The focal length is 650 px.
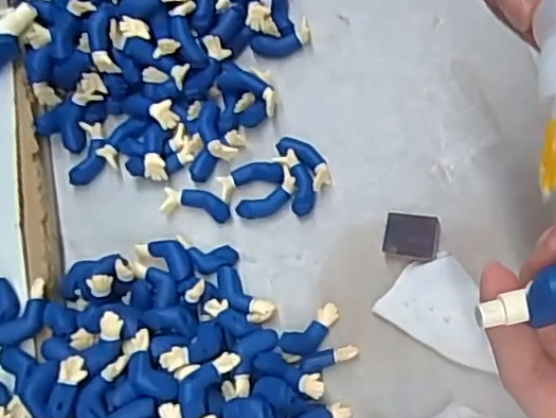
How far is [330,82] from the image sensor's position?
0.306 metres

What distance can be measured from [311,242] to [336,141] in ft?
0.156

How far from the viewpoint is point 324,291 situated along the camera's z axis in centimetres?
27.2

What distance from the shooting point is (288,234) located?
0.286m

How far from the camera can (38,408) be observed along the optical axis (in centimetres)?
25.1

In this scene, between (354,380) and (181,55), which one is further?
(181,55)

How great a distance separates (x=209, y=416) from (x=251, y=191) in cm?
10.0

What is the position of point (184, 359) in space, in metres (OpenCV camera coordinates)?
(-0.033, 0.056, 0.253)

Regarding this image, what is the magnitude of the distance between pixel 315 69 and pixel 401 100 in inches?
1.74

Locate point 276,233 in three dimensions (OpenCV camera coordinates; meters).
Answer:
(0.000, 0.011, 0.287)

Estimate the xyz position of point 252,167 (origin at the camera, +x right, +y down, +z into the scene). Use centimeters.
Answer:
(-1.0, -1.8, 29.5)

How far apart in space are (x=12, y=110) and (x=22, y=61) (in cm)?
2.7

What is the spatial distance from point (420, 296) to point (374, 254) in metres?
0.028

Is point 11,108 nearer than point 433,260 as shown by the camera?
No

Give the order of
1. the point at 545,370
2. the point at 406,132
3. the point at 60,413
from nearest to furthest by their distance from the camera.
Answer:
the point at 545,370 → the point at 60,413 → the point at 406,132

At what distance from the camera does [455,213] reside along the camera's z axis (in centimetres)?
27.0

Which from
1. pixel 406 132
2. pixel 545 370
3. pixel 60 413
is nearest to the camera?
pixel 545 370

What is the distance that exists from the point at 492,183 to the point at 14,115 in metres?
0.209

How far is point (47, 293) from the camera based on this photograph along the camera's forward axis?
28.4cm

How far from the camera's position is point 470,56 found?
0.291 meters

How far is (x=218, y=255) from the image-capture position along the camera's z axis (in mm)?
284

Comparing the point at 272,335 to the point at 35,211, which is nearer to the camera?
the point at 272,335

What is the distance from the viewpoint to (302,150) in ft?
0.953
